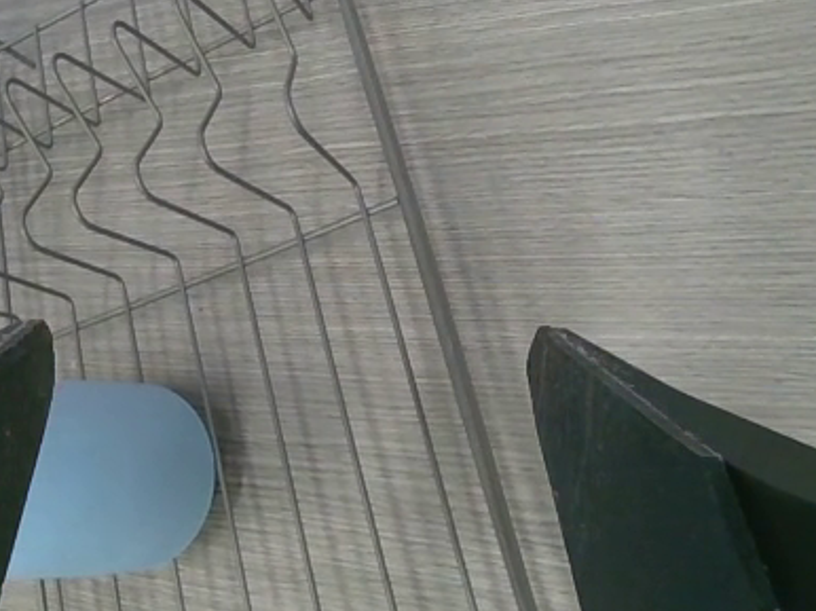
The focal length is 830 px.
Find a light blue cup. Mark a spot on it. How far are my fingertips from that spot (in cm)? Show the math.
Where the fingertips would meet: pixel (285, 348), depth ≈ 14.9 cm
Light blue cup: pixel (121, 487), depth ≈ 29.1 cm
Ahead = object depth - fingertip depth = 29.1 - 14.9 = 14.2 cm
Right of the fingertips ≈ -6.0 cm
Down from the fingertips ≈ 6.6 cm
Distance = √(ahead² + right² + down²) = √(14.2² + (-6.0)² + 6.6²) = 16.8 cm
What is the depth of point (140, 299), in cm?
40.3
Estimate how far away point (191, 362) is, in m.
0.384
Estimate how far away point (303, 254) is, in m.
0.368
